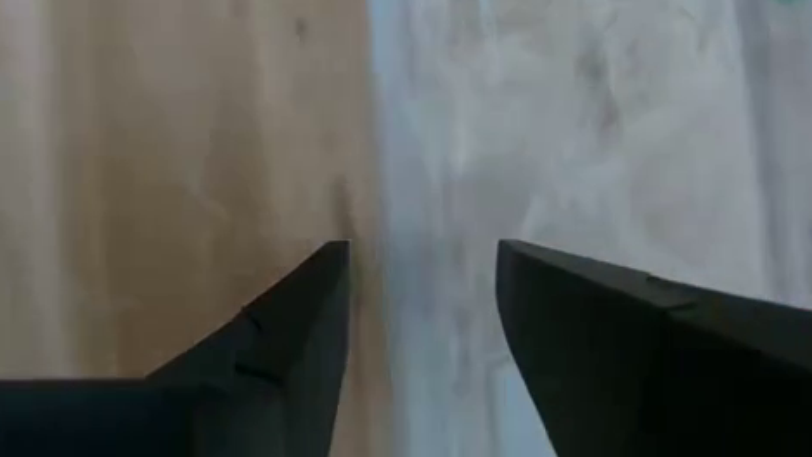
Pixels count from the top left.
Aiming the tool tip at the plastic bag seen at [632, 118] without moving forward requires 56 mm to the right and 18 mm up.
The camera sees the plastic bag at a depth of 141 mm.
